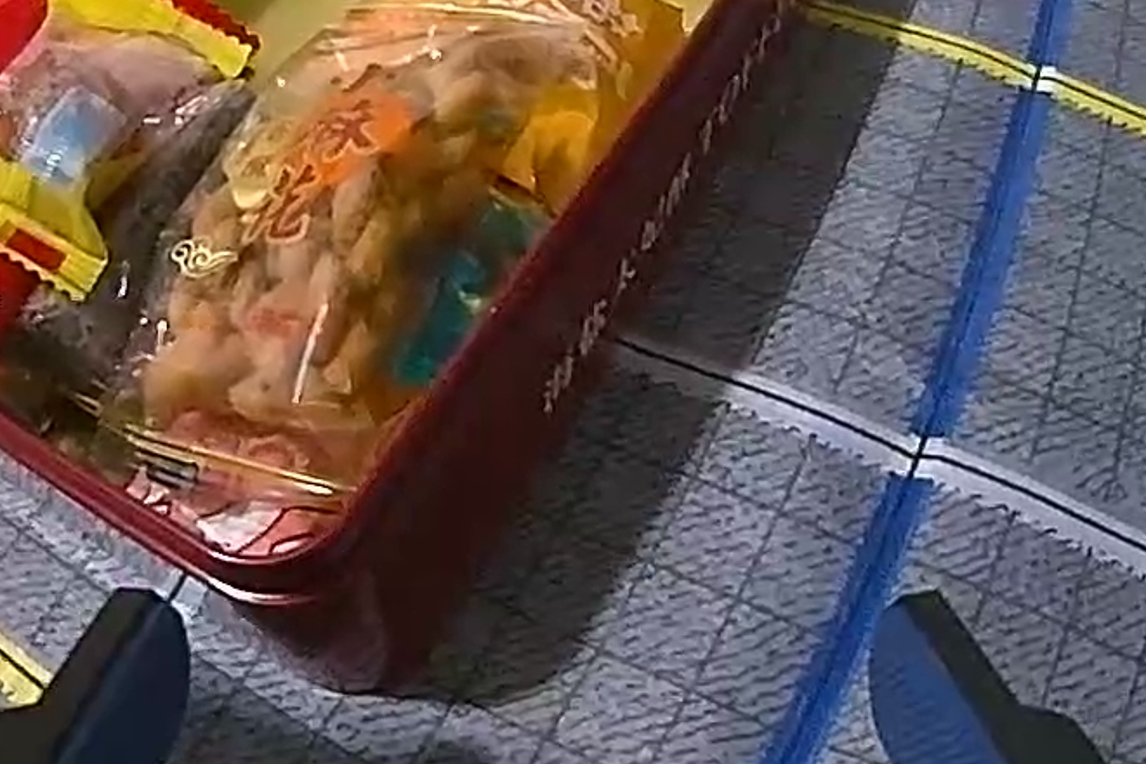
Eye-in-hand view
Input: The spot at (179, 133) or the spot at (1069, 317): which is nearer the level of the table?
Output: The spot at (1069, 317).
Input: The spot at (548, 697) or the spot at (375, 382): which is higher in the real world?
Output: The spot at (375, 382).
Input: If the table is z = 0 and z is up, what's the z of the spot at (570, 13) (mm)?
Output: 34 millimetres.
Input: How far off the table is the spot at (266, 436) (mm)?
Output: 37 millimetres.
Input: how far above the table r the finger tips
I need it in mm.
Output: 38 millimetres.
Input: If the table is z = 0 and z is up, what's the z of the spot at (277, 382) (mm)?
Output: 43 millimetres.
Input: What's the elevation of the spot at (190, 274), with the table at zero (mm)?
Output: 44 millimetres.
